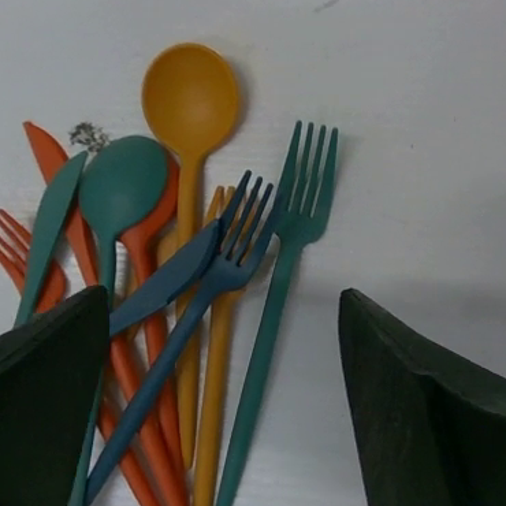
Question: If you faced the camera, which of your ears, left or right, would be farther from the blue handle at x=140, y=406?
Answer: left

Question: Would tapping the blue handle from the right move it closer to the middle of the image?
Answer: no

